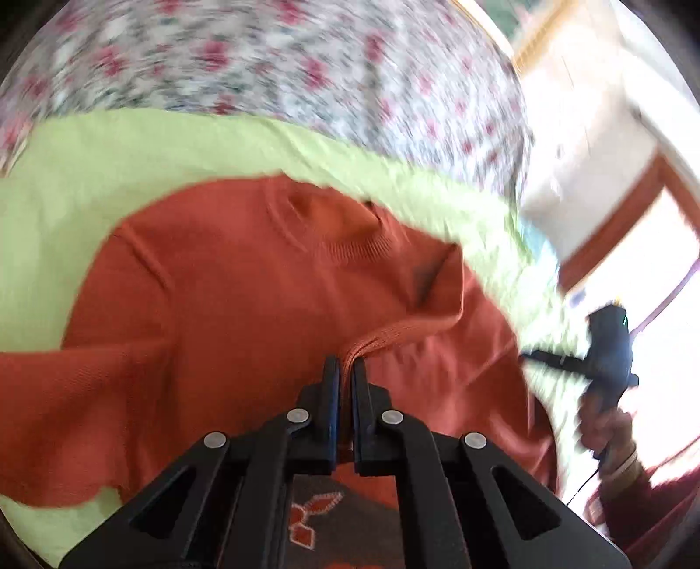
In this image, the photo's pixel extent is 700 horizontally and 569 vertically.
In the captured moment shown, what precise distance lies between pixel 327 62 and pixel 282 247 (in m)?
0.280

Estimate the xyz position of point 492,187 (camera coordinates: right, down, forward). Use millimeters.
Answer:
(487, -354, 757)

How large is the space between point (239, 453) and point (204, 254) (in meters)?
0.179

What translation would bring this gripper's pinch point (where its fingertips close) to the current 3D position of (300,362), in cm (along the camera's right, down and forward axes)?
(-3.4, 1.5, 6.3)

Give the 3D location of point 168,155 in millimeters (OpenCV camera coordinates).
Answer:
(-200, -157, 226)

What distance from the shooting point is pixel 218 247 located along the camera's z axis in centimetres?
20.8

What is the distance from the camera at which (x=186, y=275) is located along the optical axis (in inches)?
7.09

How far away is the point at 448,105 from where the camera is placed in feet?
1.449

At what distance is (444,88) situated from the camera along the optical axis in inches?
15.89

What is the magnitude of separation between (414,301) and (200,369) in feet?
0.786

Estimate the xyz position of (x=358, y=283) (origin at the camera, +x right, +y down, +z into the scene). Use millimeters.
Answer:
(12, -12, 287)

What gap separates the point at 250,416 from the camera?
0.151 m

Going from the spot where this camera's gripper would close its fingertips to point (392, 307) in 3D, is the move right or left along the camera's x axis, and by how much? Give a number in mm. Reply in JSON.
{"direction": "right", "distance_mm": 51}

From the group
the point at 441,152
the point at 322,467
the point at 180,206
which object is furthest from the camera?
the point at 441,152

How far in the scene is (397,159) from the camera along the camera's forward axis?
1.584 feet

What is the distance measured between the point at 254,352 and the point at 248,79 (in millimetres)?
330

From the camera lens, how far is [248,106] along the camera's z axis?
0.926ft

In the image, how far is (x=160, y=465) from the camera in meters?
0.104

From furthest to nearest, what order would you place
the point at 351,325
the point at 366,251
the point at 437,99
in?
the point at 437,99 > the point at 366,251 > the point at 351,325

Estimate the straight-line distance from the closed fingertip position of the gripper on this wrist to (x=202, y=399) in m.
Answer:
0.095

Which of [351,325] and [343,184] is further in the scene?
[343,184]

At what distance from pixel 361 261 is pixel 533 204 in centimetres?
181.6

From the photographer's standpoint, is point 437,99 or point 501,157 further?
point 501,157

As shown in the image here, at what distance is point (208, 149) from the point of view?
0.261m

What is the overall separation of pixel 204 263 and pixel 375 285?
0.182 meters

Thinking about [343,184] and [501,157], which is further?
[501,157]

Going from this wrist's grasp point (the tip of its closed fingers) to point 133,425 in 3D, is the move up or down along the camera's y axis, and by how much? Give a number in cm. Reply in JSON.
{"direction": "down", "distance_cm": 4.2}
